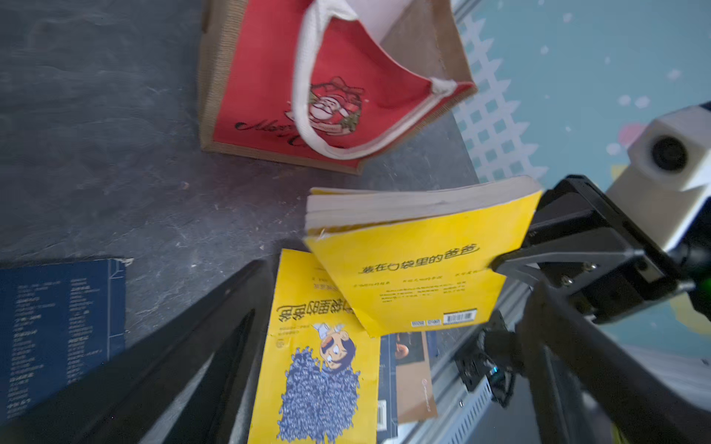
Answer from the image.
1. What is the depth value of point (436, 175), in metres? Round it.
Around 0.64 m.
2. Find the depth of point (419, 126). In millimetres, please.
The camera is 316 mm from point (419, 126).
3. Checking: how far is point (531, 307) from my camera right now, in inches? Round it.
Depth: 4 in.
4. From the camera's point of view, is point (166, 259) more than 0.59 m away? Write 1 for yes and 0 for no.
0
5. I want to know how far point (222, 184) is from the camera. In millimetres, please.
344 mm.
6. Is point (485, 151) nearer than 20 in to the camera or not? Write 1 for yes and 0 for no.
0
